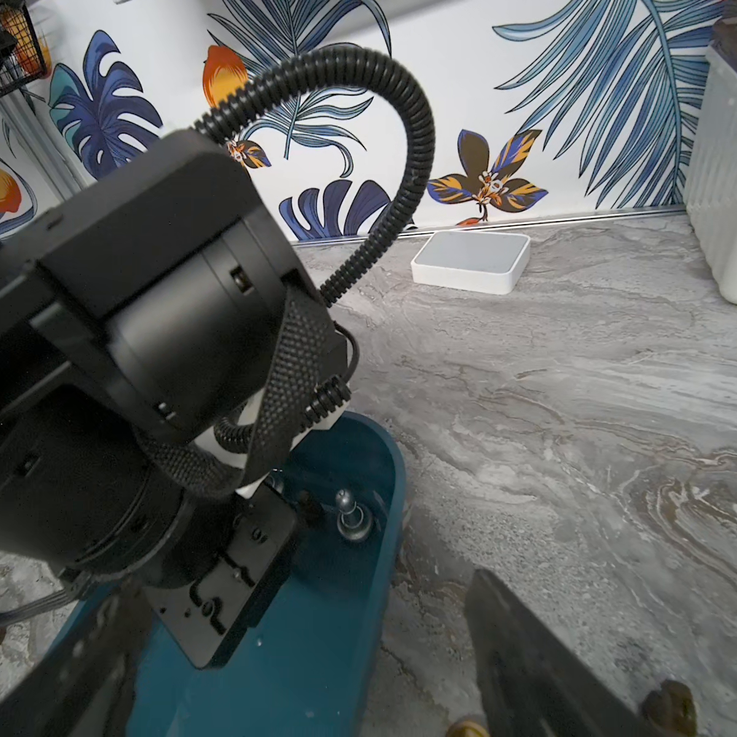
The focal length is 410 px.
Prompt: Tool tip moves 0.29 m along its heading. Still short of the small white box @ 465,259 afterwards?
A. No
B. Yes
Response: B

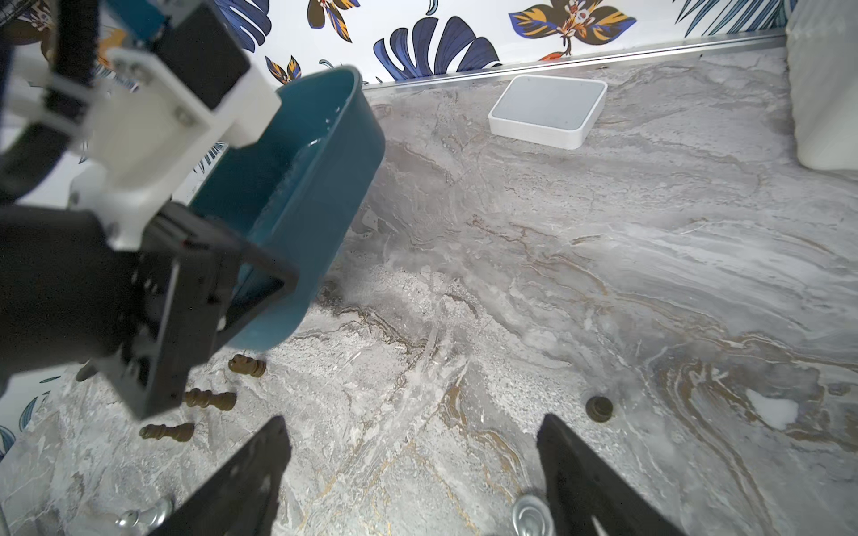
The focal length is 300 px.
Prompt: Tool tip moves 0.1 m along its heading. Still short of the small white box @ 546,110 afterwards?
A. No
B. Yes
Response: B

